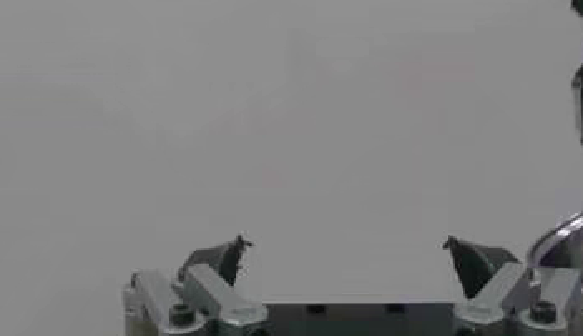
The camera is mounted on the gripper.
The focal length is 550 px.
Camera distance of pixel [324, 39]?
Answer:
24.1 in
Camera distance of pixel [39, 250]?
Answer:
25.6 in
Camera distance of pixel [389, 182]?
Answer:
24.2 in
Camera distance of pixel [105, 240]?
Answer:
25.3 in
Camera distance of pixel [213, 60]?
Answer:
24.6 in
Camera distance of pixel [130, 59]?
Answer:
24.8 in
